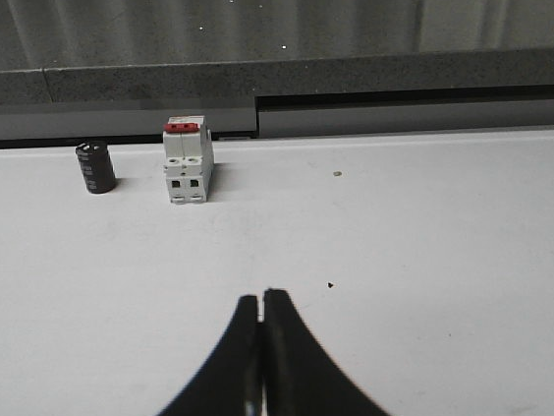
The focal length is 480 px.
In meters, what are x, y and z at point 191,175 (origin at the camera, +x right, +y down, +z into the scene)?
(-0.080, -0.030, 0.448)

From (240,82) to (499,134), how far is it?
30.2 centimetres

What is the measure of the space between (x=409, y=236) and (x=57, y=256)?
295mm

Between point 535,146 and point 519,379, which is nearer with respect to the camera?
point 519,379

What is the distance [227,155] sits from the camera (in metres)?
0.546

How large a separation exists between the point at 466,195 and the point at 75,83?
0.420 metres

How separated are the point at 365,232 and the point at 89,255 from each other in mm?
234

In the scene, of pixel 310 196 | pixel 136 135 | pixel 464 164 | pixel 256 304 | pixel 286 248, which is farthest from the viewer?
pixel 136 135

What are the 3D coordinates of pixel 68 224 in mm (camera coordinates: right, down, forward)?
(-193, 15, 442)

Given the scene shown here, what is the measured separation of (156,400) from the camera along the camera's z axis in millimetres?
285

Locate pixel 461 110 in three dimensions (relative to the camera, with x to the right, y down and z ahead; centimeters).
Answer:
(21.2, -11.3, 56.8)

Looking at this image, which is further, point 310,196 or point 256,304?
point 310,196

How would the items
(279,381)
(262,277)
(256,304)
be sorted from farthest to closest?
(262,277) → (256,304) → (279,381)

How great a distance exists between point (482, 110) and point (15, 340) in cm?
52.1

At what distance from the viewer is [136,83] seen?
1.721 feet

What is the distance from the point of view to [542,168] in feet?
1.630

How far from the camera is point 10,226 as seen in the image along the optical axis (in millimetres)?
442

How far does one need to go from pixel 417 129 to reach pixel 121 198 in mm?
349

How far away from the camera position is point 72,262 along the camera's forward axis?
0.396 metres

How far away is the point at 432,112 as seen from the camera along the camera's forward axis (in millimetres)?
570

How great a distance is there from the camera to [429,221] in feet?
1.398

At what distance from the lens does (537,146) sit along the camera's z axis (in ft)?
1.764

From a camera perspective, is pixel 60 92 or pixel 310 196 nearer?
pixel 310 196
